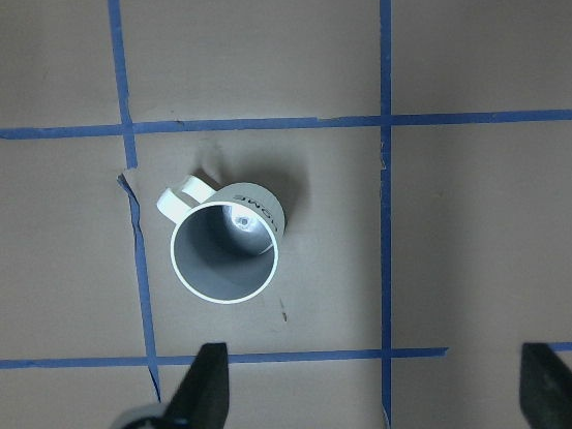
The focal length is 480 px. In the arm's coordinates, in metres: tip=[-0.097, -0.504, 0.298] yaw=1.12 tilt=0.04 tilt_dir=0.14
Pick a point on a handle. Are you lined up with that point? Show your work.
Handle: at (173, 206)
Where the gripper would land: (342, 197)
Offset right in the picture ≈ -0.136 m
Offset up in the picture ≈ 0.011 m
Picture right, in the arm's axes = (cos(yaw), sin(yaw)) = (cos(1.12), sin(1.12)) = (0.436, 0.900)
Picture up, in the arm's axes = (-sin(yaw), cos(yaw)) = (-0.900, 0.436)
Move = offset right × picture right + offset up × picture up = -0.136 × (0.436, 0.900) + 0.011 × (-0.900, 0.436) = (-0.069, -0.118) m
New position = tip + move = (-0.097, -0.504) + (-0.069, -0.118) = (-0.166, -0.622) m
Distance to move = √((-0.069)² + (-0.118)²) = 0.137 m
Lined up (within 0.02 m)? 0.137 ≥ 0.02, so no
